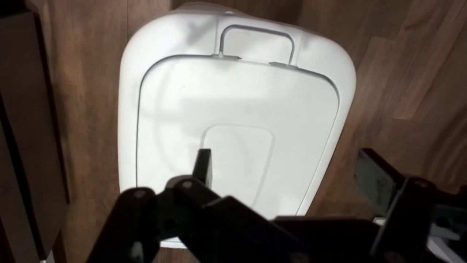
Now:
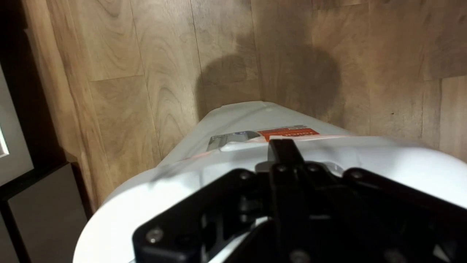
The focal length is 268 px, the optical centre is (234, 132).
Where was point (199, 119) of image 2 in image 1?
[173, 7]
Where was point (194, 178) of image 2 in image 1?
[213, 21]
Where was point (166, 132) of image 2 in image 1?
[137, 10]
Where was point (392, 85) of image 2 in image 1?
[336, 28]
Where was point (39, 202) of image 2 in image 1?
[7, 39]
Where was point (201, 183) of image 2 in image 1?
[217, 23]
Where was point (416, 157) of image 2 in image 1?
[328, 44]
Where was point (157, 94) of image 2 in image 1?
out of view
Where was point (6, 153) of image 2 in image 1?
out of view
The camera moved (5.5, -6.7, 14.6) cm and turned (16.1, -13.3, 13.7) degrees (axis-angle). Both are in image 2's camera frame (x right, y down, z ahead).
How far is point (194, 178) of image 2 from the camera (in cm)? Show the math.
In image 1: (213, 21)
Lens distortion: small
Corrected for the turn = (213, 21) rotated by (-16.1, 13.3, -13.7) degrees = (259, 102)
Shift in y = 102 - 178 = -76 px
Pixels from centre = 102 - 132 = -30 px
Depth = (focal length * move down - pixels from centre * move ahead) / shift = (268 * (-6.7) - (-30) * 14.6) / (-76) = (-1795.6 - (-438)) / (-76) = -1357.6 / (-76) = 17.9 cm
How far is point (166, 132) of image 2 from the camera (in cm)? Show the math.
In image 1: (137, 10)
Lens distortion: small
Corrected for the turn = (137, 10) rotated by (-16.1, 13.3, -13.7) degrees = (193, 112)
Shift in x = 193 - 166 = 27 px
Pixels from centre = 193 - 234 = -41 px
Depth = (focal length * move right - pixels from centre * move ahead) / shift = (268 * 5.5 - (-41) * 14.6) / 27 = (1474 - (-598.6)) / 27 = 2072.6 / 27 = 76.8 cm
